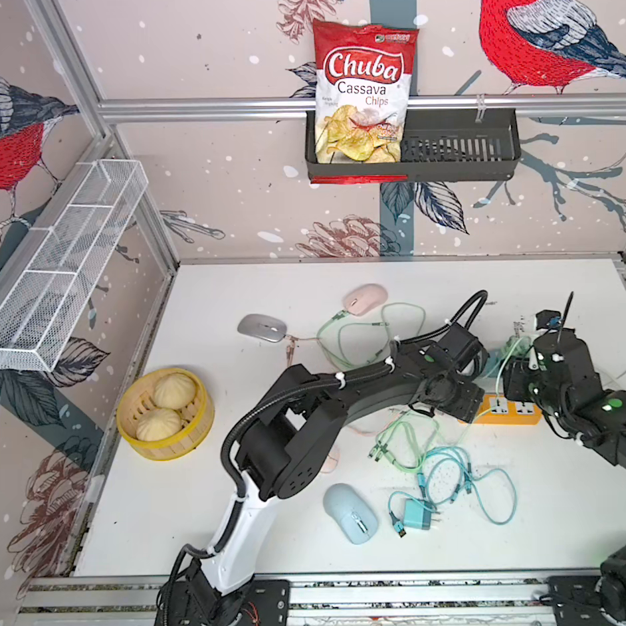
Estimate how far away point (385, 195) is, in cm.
115.0
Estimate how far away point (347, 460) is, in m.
0.895
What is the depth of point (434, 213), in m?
1.195
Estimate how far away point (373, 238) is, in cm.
123.3
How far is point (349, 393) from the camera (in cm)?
57.0
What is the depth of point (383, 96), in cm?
86.6
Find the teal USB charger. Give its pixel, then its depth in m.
(421, 514), 0.812 m
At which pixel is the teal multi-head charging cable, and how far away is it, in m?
(446, 476), 0.880 m
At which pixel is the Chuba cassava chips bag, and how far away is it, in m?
(365, 71), 0.844 m
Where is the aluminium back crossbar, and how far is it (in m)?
(109, 108), 0.941 m
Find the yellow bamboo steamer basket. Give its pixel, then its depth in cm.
(165, 413), 90.6 cm
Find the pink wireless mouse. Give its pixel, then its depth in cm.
(361, 299), 111.5 cm
